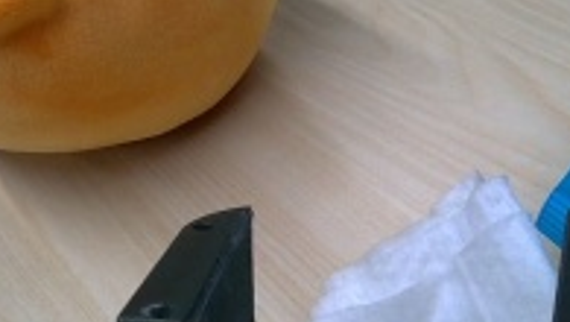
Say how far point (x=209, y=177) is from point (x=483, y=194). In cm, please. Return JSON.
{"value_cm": 9.0}
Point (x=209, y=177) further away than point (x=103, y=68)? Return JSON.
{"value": true}
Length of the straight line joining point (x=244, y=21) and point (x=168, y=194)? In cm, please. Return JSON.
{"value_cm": 5.8}
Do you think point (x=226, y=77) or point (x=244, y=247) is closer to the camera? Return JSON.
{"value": "point (x=244, y=247)"}
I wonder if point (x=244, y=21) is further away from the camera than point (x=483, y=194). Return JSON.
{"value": true}
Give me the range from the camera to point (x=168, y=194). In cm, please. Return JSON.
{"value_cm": 20.4}
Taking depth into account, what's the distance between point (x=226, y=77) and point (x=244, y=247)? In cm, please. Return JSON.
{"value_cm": 11.1}
